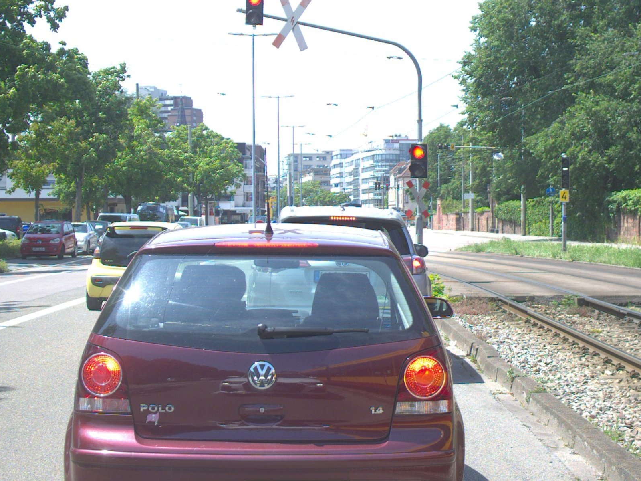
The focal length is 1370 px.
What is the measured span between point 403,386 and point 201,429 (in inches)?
30.8

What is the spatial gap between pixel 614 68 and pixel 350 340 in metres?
72.7

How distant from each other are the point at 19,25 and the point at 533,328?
3614 centimetres

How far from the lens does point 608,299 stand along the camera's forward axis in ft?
79.6

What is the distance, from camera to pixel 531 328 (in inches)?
760

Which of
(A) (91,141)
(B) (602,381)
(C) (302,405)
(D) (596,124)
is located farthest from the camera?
(D) (596,124)

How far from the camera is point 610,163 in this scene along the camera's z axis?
67.0 metres

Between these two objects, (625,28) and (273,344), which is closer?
(273,344)

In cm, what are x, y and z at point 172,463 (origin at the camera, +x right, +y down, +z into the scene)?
(-57, 85, 525)

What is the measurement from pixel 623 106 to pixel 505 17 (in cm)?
834

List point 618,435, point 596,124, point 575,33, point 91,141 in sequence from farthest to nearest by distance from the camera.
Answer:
1. point 575,33
2. point 596,124
3. point 91,141
4. point 618,435

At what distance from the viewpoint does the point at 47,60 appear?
51550 mm

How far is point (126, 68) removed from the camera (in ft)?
238

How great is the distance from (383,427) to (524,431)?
4.97 m

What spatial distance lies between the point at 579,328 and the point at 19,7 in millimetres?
36104

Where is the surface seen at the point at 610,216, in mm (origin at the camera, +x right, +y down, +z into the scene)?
(15238, -1260, 72146)

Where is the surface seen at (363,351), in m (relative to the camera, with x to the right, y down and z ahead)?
(0.16, 0.42, 5.23)

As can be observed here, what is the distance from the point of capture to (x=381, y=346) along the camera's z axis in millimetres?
5362

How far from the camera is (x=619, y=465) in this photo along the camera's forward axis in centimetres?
810

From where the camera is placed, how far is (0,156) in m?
50.2

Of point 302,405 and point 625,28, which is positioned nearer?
point 302,405

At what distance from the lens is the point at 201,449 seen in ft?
17.0

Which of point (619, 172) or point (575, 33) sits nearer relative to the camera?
point (619, 172)
